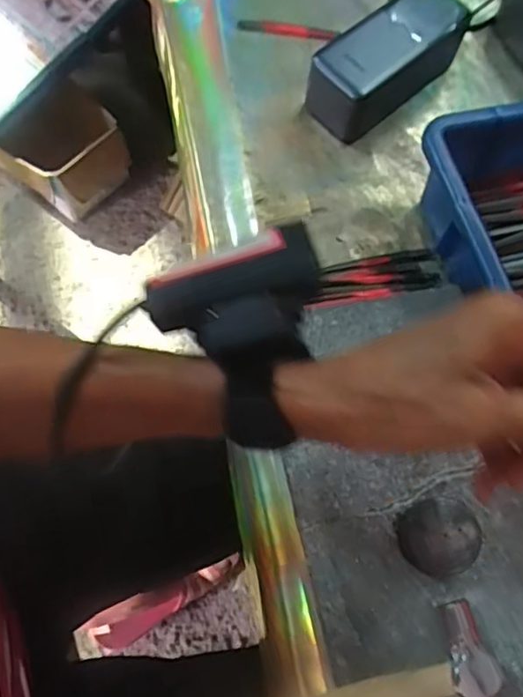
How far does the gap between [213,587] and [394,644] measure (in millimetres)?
579

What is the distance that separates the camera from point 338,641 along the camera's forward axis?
296 millimetres

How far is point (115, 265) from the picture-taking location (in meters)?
1.03

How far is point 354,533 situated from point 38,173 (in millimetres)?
800

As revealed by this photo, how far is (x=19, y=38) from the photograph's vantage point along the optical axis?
36.51 inches

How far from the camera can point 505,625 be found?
302mm

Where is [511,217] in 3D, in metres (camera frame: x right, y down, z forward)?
(0.173, -0.091, 0.417)

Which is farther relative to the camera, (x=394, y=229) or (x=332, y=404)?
(x=394, y=229)

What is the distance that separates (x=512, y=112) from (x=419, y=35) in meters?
0.10

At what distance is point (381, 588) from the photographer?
1.008 feet

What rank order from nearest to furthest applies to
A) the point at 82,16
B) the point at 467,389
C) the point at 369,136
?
the point at 467,389
the point at 369,136
the point at 82,16

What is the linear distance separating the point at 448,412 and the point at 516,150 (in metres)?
0.28

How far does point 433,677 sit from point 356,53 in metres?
0.40

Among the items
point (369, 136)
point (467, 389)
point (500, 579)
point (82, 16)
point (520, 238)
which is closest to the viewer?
point (467, 389)

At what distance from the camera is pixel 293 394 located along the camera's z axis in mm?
225

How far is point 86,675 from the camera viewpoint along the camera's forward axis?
42.4 cm

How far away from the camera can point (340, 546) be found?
31.4cm

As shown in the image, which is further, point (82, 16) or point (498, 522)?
point (82, 16)

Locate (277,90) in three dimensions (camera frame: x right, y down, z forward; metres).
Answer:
(0.013, -0.205, 0.484)

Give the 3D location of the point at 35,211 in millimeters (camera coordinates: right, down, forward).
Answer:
(-391, -237, 1048)

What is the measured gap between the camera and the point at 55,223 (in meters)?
1.03

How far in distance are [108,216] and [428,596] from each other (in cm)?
87.9
